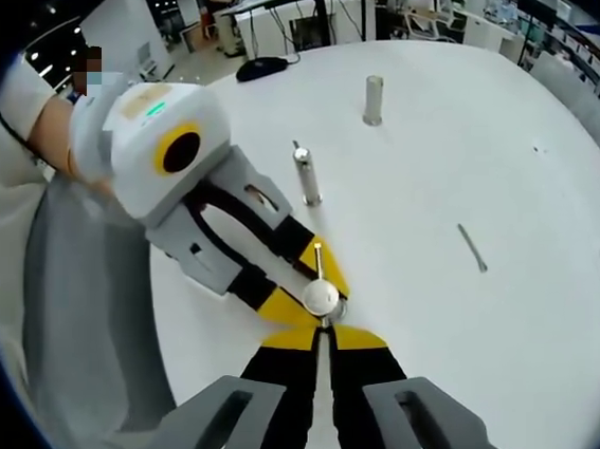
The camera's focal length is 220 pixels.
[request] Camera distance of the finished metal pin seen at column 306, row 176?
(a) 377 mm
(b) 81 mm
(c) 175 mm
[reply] c
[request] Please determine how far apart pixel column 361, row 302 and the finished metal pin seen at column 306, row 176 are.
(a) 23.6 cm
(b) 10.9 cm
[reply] b
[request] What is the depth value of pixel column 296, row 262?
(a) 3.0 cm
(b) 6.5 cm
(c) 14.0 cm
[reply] c
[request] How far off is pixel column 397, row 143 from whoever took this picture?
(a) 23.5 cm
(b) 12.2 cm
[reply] a
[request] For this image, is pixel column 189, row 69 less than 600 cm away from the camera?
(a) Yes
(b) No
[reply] a
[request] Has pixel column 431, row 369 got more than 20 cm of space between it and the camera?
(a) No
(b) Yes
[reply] a
